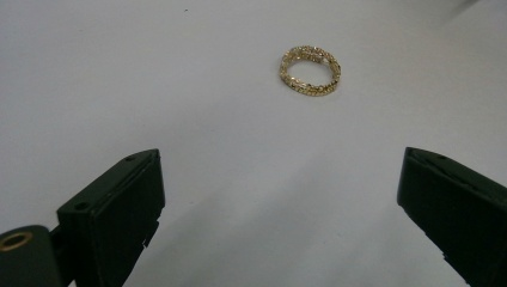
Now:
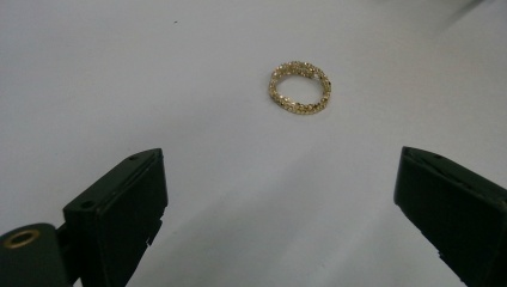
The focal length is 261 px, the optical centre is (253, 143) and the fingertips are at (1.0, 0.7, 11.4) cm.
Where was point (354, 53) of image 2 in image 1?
[362, 40]
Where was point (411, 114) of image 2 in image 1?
[420, 97]
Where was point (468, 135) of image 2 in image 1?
[476, 118]
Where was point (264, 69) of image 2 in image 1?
[274, 53]
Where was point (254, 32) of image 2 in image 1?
[263, 20]
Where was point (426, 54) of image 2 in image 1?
[431, 43]
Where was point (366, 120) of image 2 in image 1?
[376, 102]
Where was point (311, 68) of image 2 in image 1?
[320, 53]
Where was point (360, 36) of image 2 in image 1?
[367, 25]
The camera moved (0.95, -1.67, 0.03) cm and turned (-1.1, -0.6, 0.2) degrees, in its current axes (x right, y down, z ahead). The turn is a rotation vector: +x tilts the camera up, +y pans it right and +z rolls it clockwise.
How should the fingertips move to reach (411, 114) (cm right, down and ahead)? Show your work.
In image 1: (420, 97)
Lens distortion: small
Without the rotation = (420, 97) rotated by (1.1, 0.6, -0.2) degrees = (424, 91)
Parallax in y = 91 - 114 = -23 px
Pixels from centre = 91 - 143 = -52 px
Depth = (focal length * move down - pixels from centre * move ahead) / parallax = (261 * (-1.67) - (-52) * 0.03) / (-23) = (-435.87 - (-1.56)) / (-23) = -434.31 / (-23) = 18.9 cm
Right of the camera ~ 11.6 cm
Down from the camera ~ -2.2 cm
From the fingertips = (right, down, depth) - fingertips = (11.6, -2.2, 18.9) - (1.0, 0.7, 11.4) = (10.6, -2.9, 7.5) cm
If I closed now, would that point be between the fingertips? no
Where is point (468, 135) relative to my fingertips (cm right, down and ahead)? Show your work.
In image 1: (476, 118)
Lens distortion: small
Without the rotation = (476, 118) rotated by (1.1, 0.6, -0.2) degrees = (481, 112)
Parallax in y = 112 - 135 = -23 px
Pixels from centre = 112 - 143 = -31 px
Depth = (focal length * move down - pixels from centre * move ahead) / parallax = (261 * (-1.67) - (-31) * 0.03) / (-23) = (-435.87 - (-0.93)) / (-23) = -434.94 / (-23) = 18.9 cm
Right of the camera ~ 15.8 cm
Down from the camera ~ -0.6 cm
From the fingertips = (right, down, depth) - fingertips = (15.8, -0.6, 18.9) - (1.0, 0.7, 11.4) = (14.8, -1.3, 7.5) cm
If I closed now, would that point be between the fingertips? no
